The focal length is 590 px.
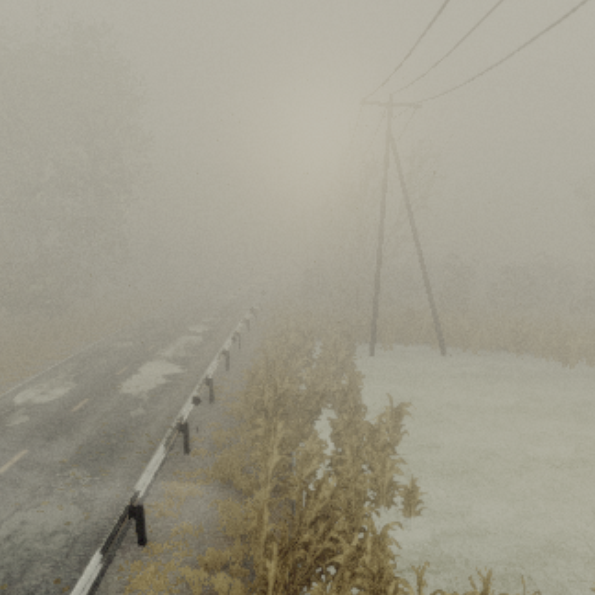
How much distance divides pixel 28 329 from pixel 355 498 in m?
30.7

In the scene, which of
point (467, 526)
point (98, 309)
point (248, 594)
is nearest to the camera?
point (248, 594)

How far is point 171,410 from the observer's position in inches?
782

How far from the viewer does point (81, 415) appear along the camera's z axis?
62.6ft

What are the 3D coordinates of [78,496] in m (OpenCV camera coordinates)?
(-5.04, 4.64, 13.18)

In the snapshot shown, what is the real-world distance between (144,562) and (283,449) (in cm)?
627

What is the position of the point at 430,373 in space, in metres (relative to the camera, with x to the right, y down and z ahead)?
(6.22, 3.68, 26.99)

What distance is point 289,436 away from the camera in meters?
16.5

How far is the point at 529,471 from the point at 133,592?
452 inches

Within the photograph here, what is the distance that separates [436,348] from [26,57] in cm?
2930

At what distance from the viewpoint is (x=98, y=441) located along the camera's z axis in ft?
54.8

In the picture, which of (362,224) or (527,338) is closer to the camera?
(527,338)

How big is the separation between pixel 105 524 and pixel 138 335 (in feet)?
75.8

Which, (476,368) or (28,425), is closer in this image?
(28,425)

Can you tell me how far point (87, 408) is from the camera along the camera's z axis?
19866 mm

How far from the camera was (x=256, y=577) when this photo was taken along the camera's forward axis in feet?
32.5

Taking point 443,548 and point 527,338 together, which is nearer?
point 443,548

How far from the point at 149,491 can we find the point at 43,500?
2338 mm

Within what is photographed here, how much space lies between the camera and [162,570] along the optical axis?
34.5 ft

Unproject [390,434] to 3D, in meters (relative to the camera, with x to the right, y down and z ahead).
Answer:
(2.51, 3.76, 15.47)

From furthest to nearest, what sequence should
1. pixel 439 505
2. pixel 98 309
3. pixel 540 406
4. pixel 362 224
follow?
pixel 98 309 > pixel 362 224 > pixel 540 406 > pixel 439 505
